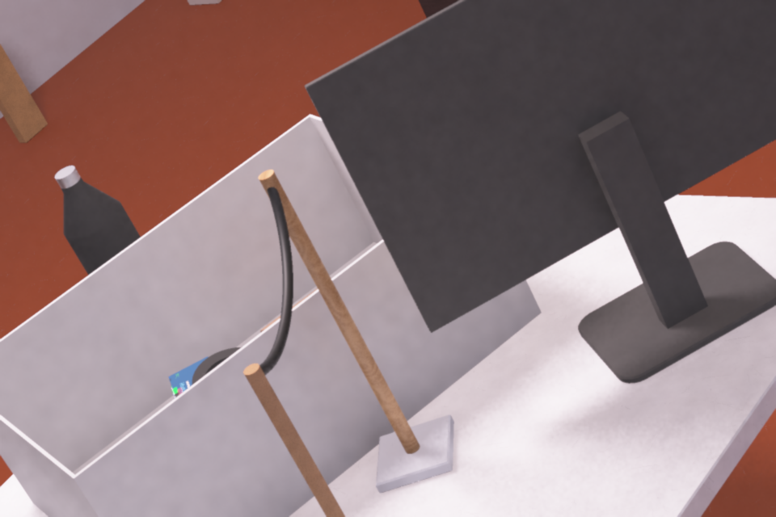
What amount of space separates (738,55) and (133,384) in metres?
0.934

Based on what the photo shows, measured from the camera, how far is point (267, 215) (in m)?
2.718

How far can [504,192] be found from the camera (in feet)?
7.337

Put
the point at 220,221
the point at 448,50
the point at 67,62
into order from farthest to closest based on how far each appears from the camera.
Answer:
the point at 67,62, the point at 220,221, the point at 448,50

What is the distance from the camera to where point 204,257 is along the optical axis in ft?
8.796

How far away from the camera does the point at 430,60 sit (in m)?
2.147

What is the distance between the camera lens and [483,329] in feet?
8.060

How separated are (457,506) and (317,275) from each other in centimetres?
30.5

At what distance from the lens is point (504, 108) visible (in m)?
2.195

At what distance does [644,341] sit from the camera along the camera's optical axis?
233.8 centimetres

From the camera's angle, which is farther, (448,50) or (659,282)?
(659,282)

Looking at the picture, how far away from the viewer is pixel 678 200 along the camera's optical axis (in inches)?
101.52

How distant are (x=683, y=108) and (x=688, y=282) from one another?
0.207 metres

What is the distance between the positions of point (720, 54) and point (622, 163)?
0.548 ft

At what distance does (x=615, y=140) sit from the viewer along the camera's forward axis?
2220 mm

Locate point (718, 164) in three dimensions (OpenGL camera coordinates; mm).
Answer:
(380, 108, -2301)

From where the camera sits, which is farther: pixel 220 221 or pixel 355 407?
pixel 220 221

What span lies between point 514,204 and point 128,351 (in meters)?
0.661

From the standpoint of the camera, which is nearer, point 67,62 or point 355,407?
point 355,407

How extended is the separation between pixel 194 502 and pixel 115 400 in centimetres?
40.4

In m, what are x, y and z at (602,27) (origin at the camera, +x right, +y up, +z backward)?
(0.235, 0.253, -2.191)

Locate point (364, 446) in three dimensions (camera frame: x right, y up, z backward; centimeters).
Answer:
(-2.8, -22.6, -240.2)

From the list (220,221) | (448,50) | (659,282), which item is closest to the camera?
(448,50)
